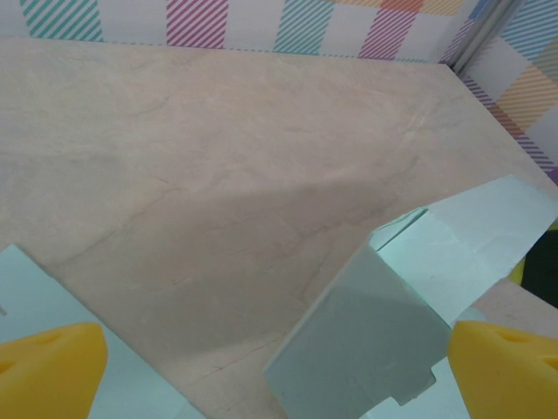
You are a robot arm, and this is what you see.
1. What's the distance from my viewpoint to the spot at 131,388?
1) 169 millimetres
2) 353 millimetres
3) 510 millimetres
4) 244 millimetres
4) 244 millimetres
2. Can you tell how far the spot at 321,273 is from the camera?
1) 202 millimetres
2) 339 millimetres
2) 339 millimetres
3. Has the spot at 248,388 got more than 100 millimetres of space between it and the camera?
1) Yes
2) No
1) Yes
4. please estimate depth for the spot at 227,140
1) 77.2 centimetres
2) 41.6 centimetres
2) 41.6 centimetres
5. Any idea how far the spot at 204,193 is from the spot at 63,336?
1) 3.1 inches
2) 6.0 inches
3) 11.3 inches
3) 11.3 inches
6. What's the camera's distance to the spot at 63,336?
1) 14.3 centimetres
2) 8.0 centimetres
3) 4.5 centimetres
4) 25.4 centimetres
2) 8.0 centimetres
